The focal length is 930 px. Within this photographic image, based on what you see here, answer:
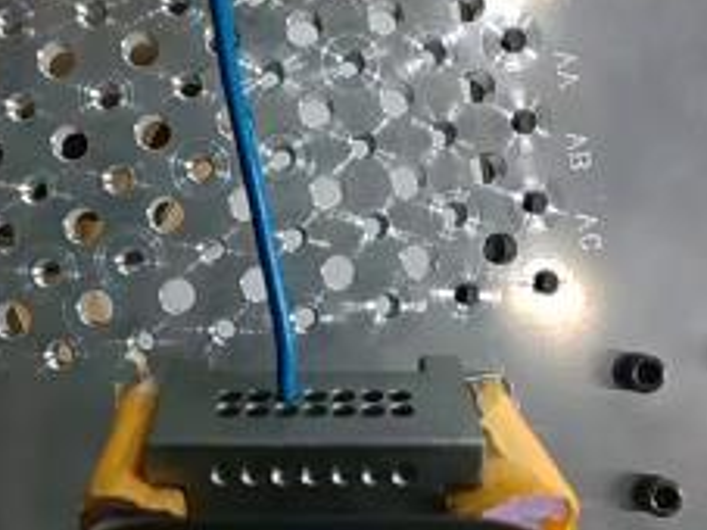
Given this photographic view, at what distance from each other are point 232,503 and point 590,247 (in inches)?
5.57

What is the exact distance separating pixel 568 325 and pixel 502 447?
4.44 inches

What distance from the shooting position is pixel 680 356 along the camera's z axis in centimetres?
23.8

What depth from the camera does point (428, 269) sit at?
0.758 feet

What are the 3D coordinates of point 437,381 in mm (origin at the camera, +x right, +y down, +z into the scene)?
(12, 17, 134)

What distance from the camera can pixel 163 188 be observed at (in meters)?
0.23

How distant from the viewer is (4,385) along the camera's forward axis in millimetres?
220

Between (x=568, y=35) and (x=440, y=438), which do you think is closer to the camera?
(x=440, y=438)

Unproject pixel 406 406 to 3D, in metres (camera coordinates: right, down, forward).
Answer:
(0.007, 0.019, 0.128)

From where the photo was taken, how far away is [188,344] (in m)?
0.23

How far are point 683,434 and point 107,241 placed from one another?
0.15 m

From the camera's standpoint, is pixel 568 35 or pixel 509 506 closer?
pixel 509 506

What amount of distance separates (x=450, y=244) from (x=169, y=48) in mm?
83

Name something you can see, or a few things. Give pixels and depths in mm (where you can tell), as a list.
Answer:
- black connector (316, 425): 123 mm
- blue cable (250, 151)

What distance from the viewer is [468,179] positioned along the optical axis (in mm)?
233

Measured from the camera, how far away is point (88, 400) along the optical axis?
0.730 ft

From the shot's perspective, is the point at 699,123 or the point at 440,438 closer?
the point at 440,438

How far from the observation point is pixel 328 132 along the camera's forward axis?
229 mm
